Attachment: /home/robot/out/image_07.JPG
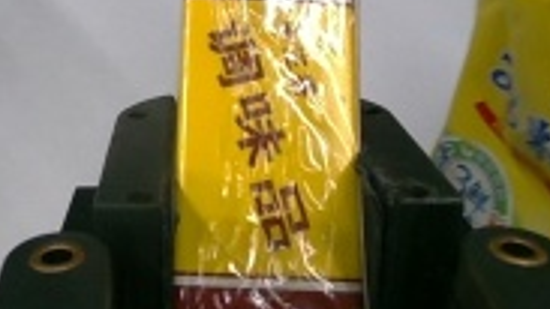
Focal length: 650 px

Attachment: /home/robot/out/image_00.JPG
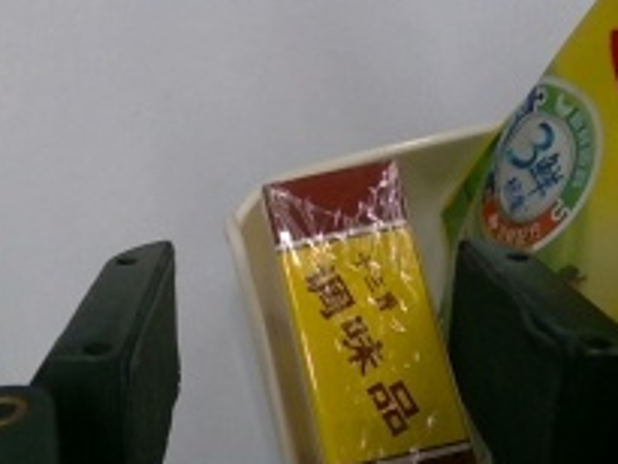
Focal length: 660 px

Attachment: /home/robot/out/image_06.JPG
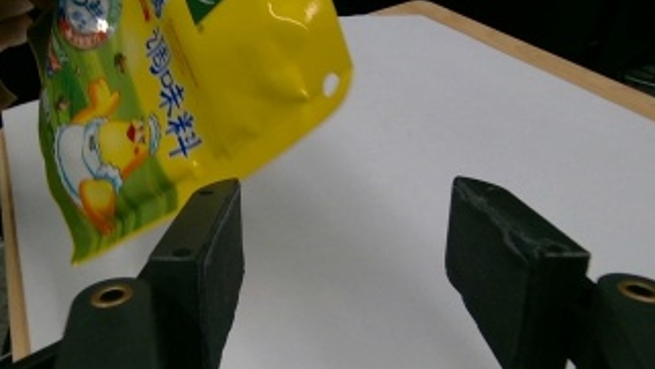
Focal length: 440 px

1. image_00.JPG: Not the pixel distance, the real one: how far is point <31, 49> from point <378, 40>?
13.4 cm
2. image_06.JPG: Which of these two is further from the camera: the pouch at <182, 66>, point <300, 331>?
Point <300, 331>
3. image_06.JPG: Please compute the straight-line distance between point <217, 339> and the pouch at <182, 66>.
13.1 cm
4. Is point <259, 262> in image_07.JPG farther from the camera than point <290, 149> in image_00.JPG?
No
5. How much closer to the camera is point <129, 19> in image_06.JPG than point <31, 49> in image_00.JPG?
5.1 cm
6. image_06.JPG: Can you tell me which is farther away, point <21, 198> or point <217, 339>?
Point <21, 198>
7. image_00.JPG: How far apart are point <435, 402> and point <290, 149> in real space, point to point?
14.0 cm
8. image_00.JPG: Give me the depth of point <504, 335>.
8.4 cm
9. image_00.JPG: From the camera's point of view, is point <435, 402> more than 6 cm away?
Yes
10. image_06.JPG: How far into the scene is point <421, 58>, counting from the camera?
48.6 cm
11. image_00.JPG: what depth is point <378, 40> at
26.3 cm
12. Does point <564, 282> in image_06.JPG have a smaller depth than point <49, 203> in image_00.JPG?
Yes
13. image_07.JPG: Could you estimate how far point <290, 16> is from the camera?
9.1 cm
